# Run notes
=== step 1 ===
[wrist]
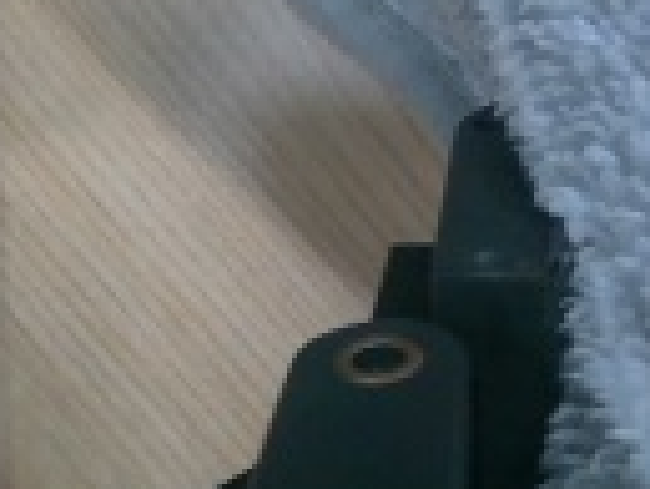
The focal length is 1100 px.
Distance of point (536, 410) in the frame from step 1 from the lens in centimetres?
7.9

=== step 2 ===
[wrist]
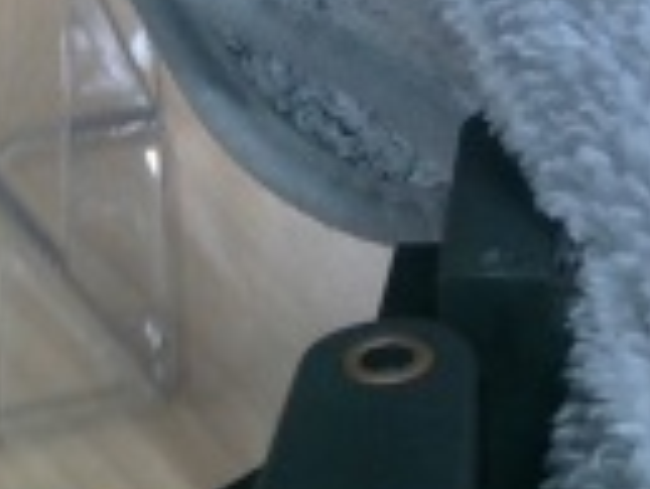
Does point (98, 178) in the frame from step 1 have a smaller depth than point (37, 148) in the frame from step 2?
yes

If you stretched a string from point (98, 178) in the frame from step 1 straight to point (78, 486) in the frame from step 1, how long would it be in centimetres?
5.1

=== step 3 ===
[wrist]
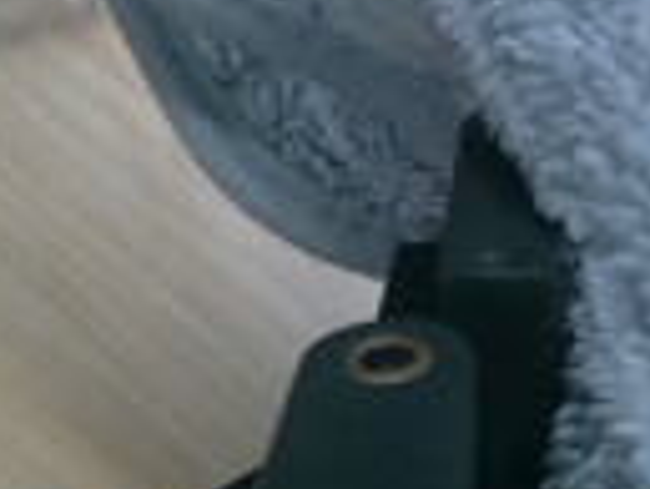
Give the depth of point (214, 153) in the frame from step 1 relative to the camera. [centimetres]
19.8

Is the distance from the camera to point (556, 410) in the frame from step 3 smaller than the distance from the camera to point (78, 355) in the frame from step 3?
yes

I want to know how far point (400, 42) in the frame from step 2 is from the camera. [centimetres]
10.7

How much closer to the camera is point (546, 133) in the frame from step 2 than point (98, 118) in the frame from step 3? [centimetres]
23.3

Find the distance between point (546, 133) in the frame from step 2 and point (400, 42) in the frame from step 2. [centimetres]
2.7

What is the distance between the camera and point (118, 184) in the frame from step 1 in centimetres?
20.0

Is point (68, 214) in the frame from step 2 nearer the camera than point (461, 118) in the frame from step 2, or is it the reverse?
point (461, 118) in the frame from step 2

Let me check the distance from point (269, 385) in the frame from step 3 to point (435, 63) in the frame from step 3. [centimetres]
18.3

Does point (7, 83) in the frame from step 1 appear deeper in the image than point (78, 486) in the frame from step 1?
yes

